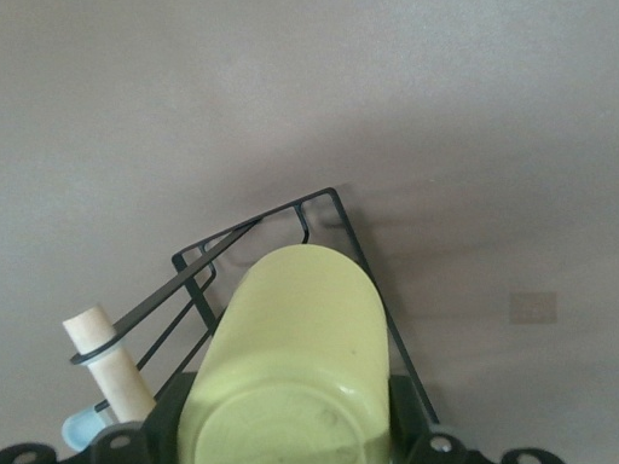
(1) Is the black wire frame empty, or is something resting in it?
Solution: It isn't empty, as a pale rod-like piece with a light blue end is sitting at its left side.
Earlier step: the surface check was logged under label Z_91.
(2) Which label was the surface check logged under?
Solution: The surface check was logged under label Z_91.
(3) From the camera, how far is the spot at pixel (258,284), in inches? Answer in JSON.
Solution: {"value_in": 6.9}
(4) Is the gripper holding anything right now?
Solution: Yes, it has a smooth, rounded yellow-green object between its dark jaws.
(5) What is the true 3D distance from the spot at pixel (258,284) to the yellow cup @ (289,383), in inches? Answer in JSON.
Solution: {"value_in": 2.2}
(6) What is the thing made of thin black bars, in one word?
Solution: Rack
